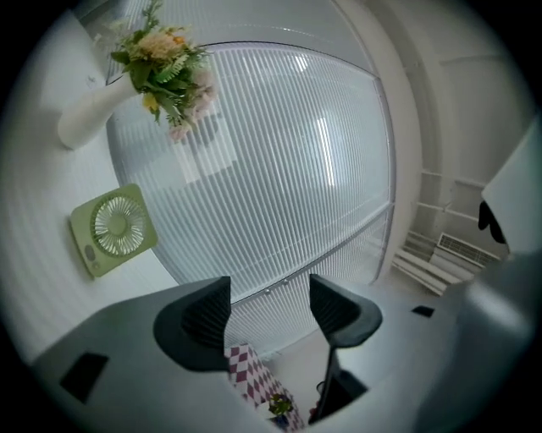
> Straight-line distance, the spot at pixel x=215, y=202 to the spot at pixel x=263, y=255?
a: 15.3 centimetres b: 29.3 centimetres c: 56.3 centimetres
b
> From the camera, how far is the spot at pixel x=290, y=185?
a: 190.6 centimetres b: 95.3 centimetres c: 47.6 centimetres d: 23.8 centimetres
c
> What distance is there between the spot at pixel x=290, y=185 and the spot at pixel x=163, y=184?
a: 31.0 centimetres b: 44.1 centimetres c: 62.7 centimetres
b
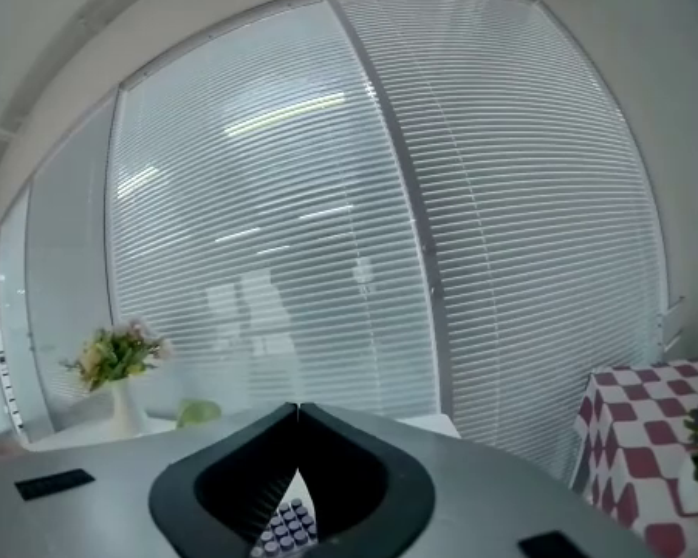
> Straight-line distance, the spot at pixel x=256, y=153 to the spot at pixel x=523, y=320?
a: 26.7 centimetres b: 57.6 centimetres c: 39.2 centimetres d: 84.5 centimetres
d
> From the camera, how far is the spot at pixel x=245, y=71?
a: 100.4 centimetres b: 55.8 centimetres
b
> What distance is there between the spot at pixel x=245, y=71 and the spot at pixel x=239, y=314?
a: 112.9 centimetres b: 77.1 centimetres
b
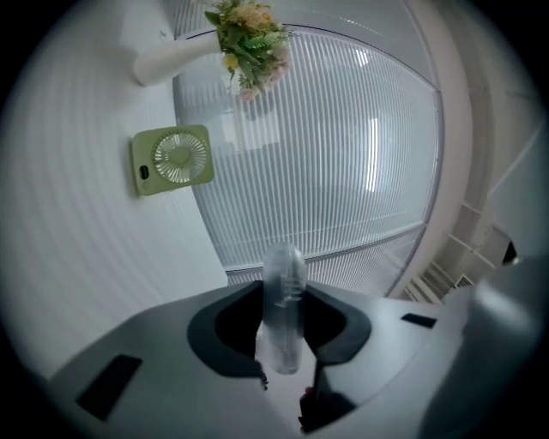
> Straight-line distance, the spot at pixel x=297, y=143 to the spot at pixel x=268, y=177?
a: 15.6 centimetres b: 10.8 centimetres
a
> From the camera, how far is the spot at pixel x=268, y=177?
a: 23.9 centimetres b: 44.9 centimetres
b
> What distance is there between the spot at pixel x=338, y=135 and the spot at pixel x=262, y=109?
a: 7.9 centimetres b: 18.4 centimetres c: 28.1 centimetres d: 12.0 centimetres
c
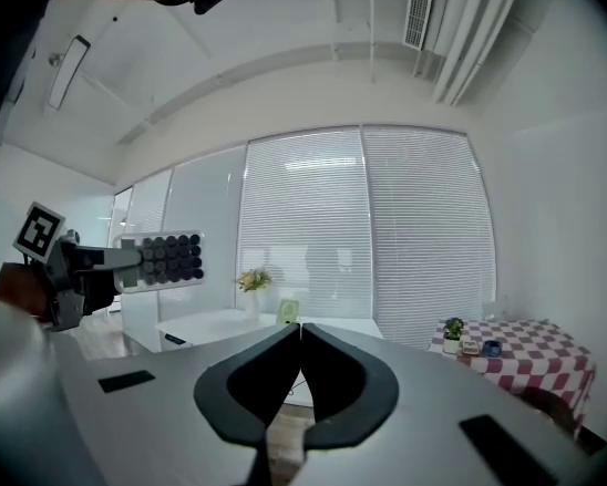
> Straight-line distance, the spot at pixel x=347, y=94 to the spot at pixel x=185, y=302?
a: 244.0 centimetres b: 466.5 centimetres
a
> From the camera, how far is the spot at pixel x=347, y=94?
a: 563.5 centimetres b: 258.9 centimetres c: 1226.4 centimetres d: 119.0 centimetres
d
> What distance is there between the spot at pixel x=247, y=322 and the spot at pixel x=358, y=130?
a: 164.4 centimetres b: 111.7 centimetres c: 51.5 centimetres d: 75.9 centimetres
a
